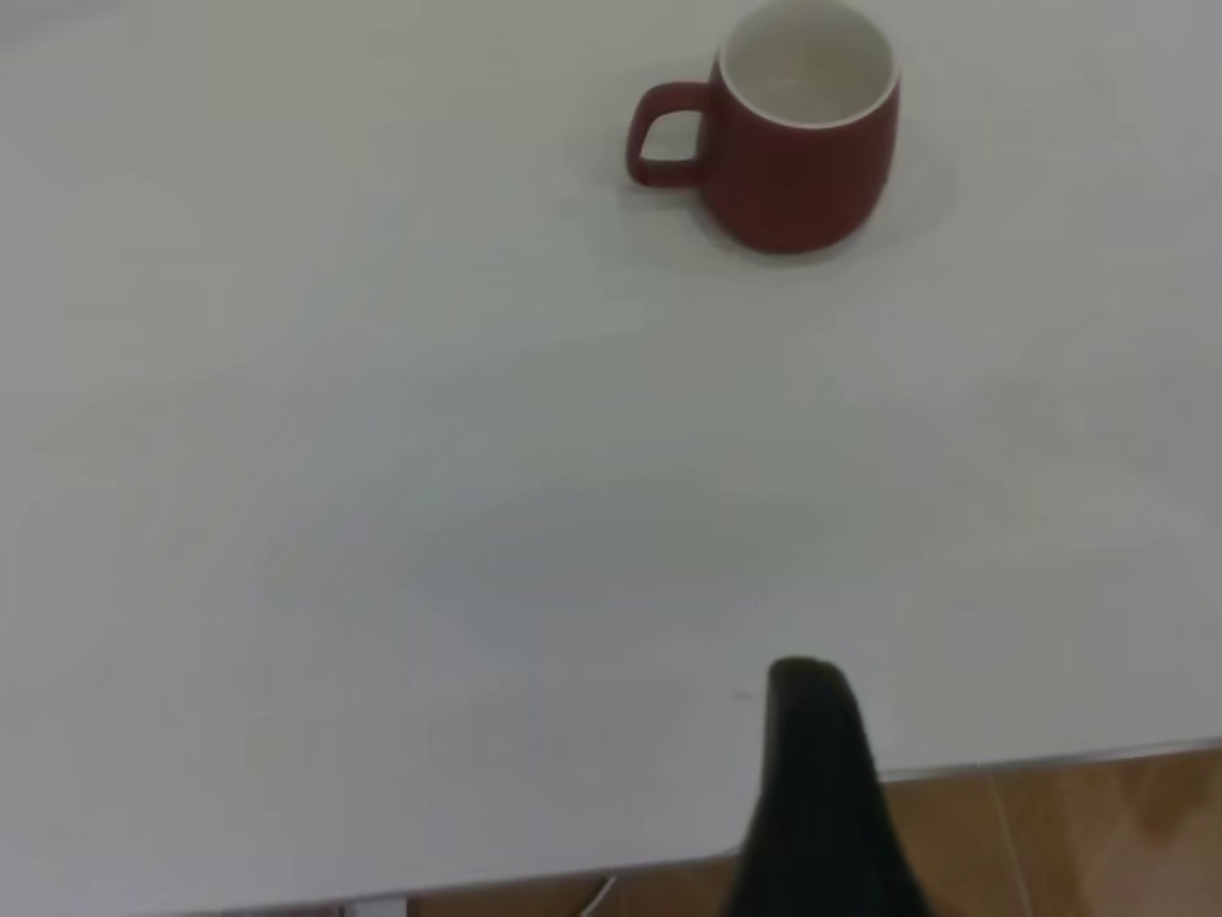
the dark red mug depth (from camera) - 531 millimetres
